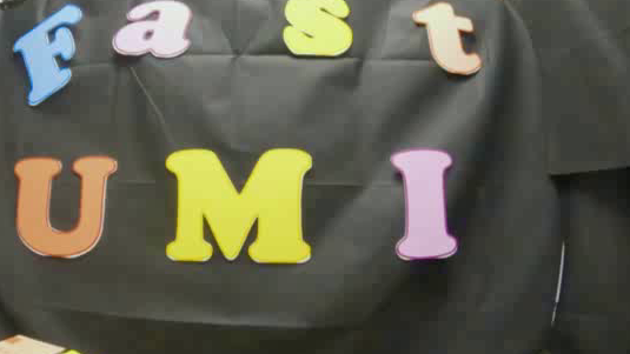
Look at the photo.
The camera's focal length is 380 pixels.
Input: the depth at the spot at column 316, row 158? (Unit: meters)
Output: Its depth is about 0.945 meters.
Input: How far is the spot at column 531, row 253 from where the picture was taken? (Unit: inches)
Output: I'd estimate 37.6 inches.
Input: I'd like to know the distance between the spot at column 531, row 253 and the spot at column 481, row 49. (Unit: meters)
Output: Best guess: 0.717 meters.
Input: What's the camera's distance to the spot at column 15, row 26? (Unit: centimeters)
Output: Looks like 94.3 centimeters.
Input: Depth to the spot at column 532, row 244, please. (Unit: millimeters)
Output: It's 960 millimeters away.
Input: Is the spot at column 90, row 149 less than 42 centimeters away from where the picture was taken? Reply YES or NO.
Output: NO
